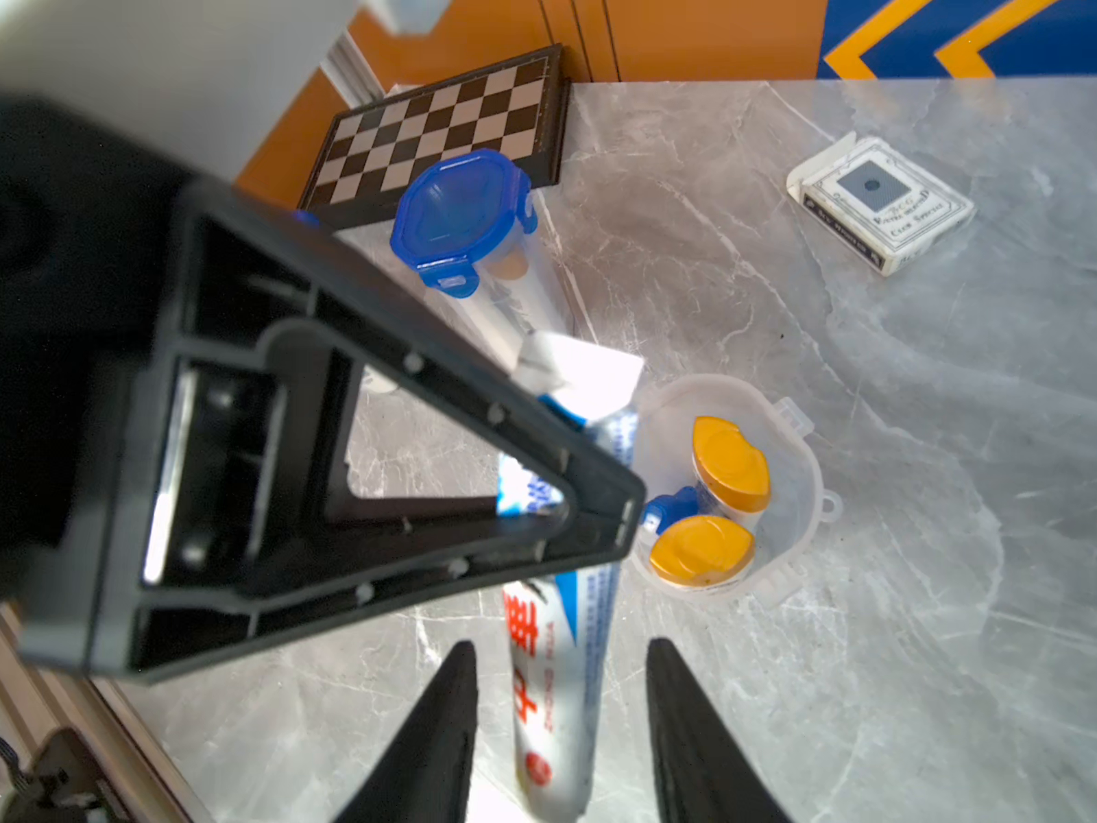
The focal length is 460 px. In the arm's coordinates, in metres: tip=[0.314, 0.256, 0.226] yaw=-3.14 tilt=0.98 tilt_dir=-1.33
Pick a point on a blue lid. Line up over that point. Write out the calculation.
Blue lid: pixel (460, 207)
Spot straight below the gripper: (565, 664)
Gap right in the image: about -0.089 m
Gap up in the image: about 0.224 m
Image right, in the arm's axes = (cos(yaw), sin(yaw)) = (cos(-3.14), sin(-3.14)) = (-1.000, -0.002)
Image up, in the arm's axes = (-sin(yaw), cos(yaw)) = (0.002, -1.000)
Move = gap right * image right + gap up * image up = -0.089 * (-1.000, -0.002) + 0.224 * (0.002, -1.000) = (0.089, -0.224) m
Goal = tip + move = (0.314, 0.256) + (0.089, -0.224) = (0.403, 0.032) m
Distance to move = sqrt(0.089^2 + (-0.224)^2) = 0.241 m
Lined up before the move (within 0.02 m)? 0.241 >= 0.02, so no
